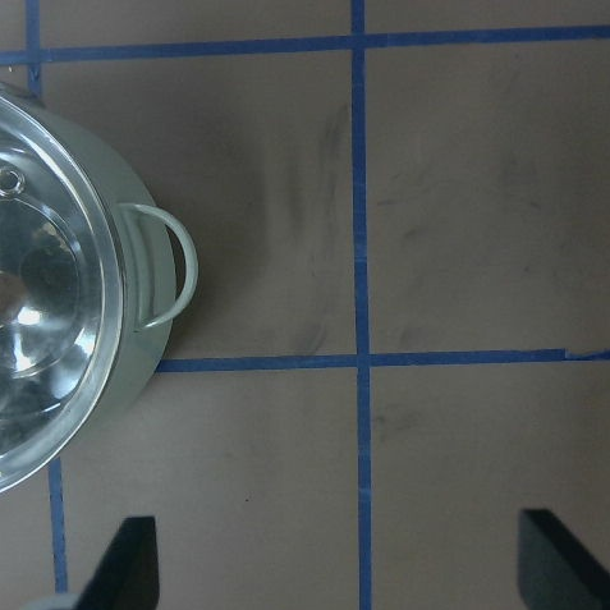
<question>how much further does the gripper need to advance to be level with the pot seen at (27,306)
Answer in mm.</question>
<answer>Roughly 251mm</answer>
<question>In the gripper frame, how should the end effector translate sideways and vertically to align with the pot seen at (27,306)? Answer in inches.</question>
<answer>Left by 7.6in, up by 1.4in</answer>
